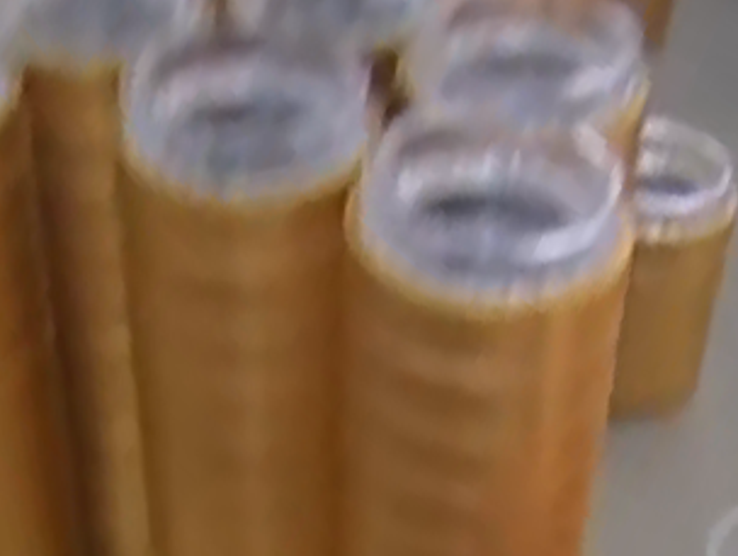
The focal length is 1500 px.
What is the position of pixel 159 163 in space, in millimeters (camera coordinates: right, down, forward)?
(-53, -28, 382)

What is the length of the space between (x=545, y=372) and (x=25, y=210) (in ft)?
0.527

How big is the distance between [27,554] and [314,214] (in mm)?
191

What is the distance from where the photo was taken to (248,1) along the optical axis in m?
0.451

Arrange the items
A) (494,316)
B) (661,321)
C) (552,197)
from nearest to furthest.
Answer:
(494,316) → (552,197) → (661,321)

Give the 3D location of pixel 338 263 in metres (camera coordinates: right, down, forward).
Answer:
(-0.007, -0.003, 0.368)

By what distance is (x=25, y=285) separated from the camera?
439mm

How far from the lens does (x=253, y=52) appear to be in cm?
41.5

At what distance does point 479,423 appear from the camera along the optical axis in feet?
1.174

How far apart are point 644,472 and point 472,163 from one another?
0.321 metres

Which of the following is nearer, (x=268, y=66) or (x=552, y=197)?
(x=552, y=197)

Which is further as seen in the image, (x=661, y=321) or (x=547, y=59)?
(x=661, y=321)

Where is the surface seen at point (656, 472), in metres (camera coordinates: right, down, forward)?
(0.129, 0.087, 0.667)

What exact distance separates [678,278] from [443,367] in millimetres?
283

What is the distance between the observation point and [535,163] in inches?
14.56

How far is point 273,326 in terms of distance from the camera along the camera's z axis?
1.281 feet

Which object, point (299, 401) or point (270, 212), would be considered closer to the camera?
point (270, 212)

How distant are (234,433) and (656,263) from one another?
24.9 cm

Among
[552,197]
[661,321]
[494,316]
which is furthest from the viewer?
[661,321]

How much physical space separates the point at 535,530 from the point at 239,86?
145 mm

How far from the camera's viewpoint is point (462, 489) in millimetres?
371

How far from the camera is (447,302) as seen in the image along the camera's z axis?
1.095 feet

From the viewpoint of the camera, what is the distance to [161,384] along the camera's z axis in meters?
0.417
